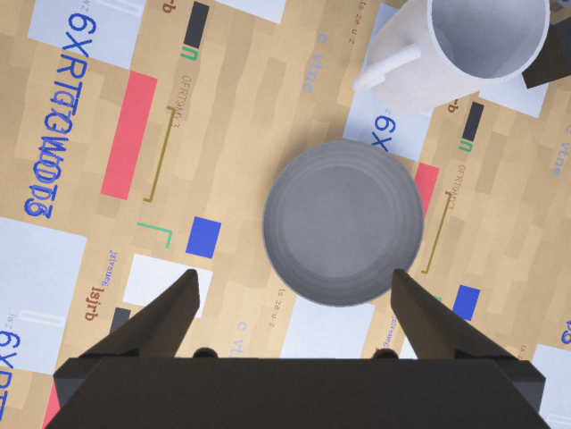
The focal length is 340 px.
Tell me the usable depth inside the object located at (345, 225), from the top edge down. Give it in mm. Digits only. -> 21
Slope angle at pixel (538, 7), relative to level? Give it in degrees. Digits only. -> 90
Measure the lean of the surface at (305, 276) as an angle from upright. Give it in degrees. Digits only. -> 55
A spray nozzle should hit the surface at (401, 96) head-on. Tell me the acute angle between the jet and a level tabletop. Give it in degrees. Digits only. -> 0
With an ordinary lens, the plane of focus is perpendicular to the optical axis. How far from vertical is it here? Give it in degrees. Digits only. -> 80
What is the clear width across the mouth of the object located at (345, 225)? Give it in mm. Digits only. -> 143
